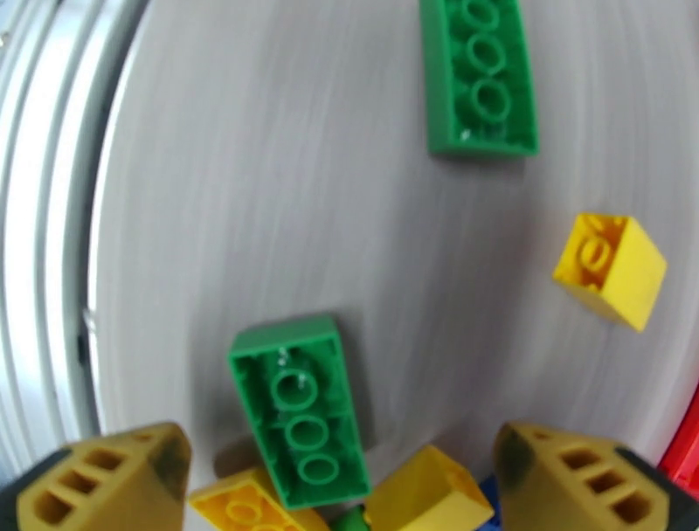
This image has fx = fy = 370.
Is the miss distance between the gripper's straight path and the green lego at [287, 368] greater than 4 centimeters?
Answer: no
Taking the yellow brick at [610, 266] as the fixed target, in which direction, right or left, must the green lego at [287, 368] travel within the frame?
Answer: right
would the gripper's fingertips end up beyond the green lego at [287, 368] after going 3 centimeters forward?
Answer: yes
